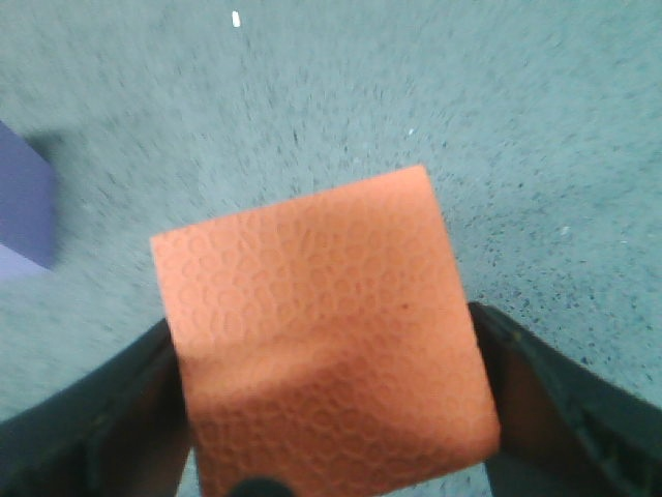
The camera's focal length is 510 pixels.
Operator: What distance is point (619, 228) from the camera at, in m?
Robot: Close to 0.262 metres.
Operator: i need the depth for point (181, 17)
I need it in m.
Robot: Approximately 0.317 metres.
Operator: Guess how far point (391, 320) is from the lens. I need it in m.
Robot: 0.095 metres, roughly.
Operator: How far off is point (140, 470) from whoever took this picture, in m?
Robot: Point (140, 470) sits about 0.082 metres away.
